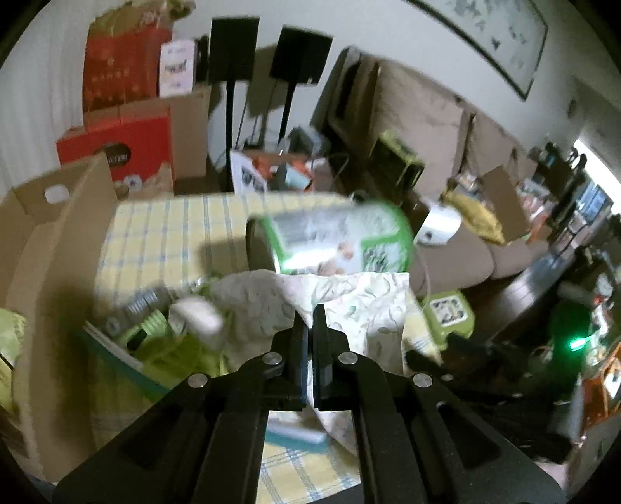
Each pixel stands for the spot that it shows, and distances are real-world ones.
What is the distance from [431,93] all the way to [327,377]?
1.126 m

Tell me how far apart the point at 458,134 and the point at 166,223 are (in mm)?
1296

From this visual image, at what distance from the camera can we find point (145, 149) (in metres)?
0.441

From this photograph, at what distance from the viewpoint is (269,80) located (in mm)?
814

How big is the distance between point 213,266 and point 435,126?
1.014 metres

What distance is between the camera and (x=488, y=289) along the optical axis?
4.113ft

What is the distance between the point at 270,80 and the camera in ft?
2.670

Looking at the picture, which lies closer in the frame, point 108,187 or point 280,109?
point 108,187

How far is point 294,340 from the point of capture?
9.4cm

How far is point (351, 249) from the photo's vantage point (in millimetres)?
196

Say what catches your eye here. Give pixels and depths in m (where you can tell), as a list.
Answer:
- white patterned cloth [349, 299]: 0.142 m
- green-and-white can [342, 240]: 0.194 m
- open cardboard box [47, 240]

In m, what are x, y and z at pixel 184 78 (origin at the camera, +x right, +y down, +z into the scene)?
(-0.326, -0.455, 0.450)

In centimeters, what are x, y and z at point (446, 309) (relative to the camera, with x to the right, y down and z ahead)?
(46.5, 19.9, 69.5)

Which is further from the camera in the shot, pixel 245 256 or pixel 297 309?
pixel 245 256

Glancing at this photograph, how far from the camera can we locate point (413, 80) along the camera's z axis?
721 millimetres

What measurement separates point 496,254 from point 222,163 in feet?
4.385

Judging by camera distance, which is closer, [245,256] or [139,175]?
[245,256]

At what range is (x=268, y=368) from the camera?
0.075 m
